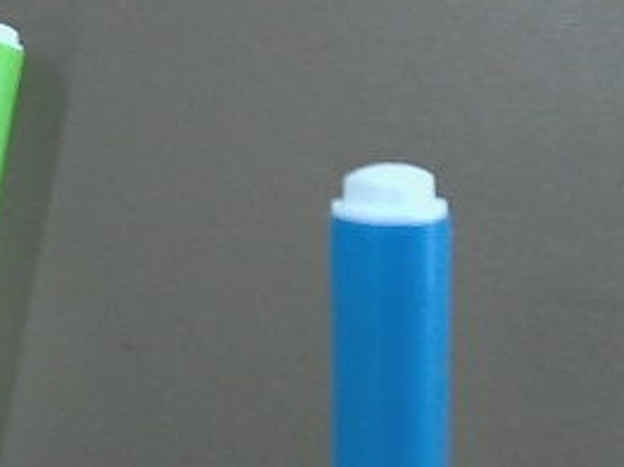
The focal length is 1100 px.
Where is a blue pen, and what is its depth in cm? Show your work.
Pixel: (391, 227)
Opposite edges: (334, 421), (446, 421)
Apparent size = 446 - 334 = 112 px
True size ≈ 1.5 cm
Depth = focal length · true size / apparent size = 1100 · 1.5 / 112 = 14.7 cm
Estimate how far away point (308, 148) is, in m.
0.280
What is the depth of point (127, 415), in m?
0.267
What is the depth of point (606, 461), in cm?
26.2
